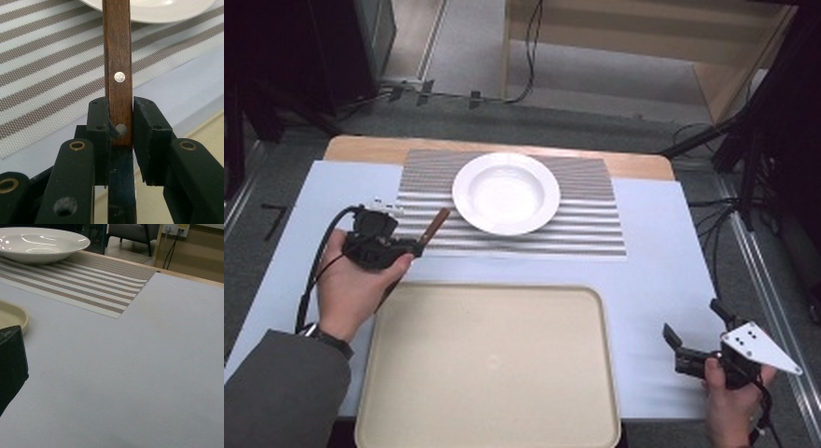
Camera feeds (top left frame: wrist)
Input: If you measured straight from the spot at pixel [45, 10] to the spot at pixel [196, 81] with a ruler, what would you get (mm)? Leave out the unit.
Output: 180
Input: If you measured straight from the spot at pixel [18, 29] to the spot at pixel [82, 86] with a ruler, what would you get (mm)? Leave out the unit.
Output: 90
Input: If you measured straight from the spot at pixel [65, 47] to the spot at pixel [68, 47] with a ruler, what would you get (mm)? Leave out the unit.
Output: 3
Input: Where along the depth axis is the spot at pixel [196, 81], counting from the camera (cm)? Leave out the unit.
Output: 22.2
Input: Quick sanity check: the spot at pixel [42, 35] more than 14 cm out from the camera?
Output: yes
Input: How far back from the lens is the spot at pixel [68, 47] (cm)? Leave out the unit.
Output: 20.3
